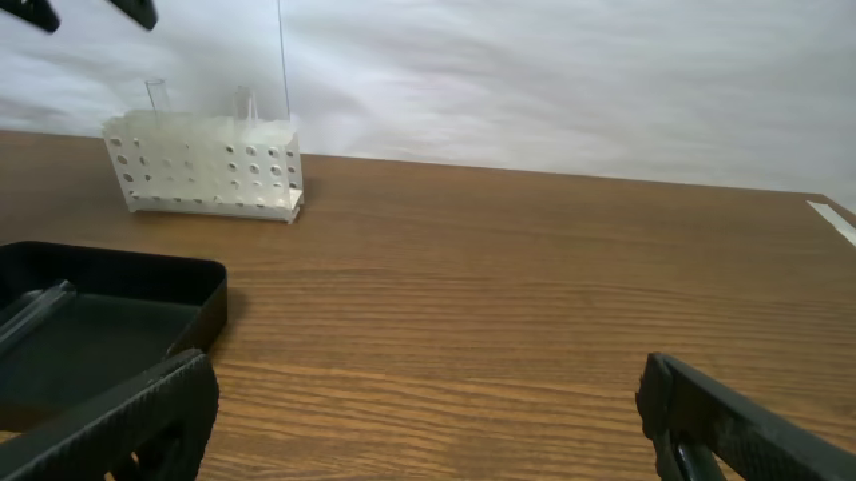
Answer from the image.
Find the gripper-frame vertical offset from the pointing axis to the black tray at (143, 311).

0.135 meters down

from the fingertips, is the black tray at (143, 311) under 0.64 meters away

yes

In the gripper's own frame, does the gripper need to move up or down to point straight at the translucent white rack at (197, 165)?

down

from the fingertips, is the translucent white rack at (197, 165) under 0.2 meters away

no

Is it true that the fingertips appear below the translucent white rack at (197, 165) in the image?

yes

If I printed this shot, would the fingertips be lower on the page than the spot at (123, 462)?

no

